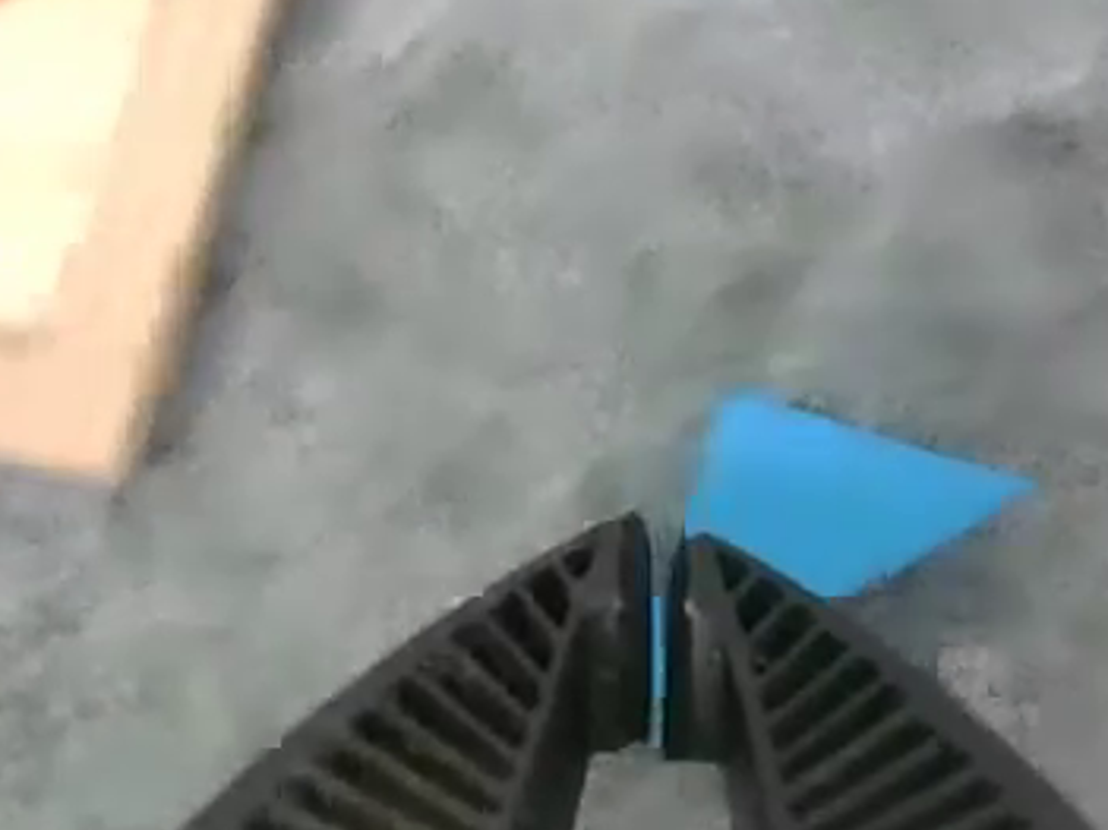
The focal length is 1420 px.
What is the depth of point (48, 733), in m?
0.133
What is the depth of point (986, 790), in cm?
9.6
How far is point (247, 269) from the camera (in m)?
0.147
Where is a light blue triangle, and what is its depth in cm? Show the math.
Location: (828, 484)
Endpoints: (698, 467), (945, 543)
Apparent size = √((945 - 698)² + (543 - 467)²) = 258 px
Real size ≈ 2.7 cm
Distance = focal length × real size / apparent size = 1420 × 2.7 / 258 = 14.9 cm
